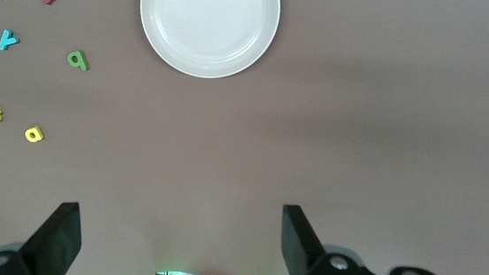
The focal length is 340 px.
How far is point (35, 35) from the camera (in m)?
0.54
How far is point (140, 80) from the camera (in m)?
0.55
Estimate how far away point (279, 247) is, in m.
0.64
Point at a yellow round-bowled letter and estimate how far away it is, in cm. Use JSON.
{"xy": [33, 134], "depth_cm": 59.2}
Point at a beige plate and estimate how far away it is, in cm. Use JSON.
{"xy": [210, 7], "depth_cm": 50.6}
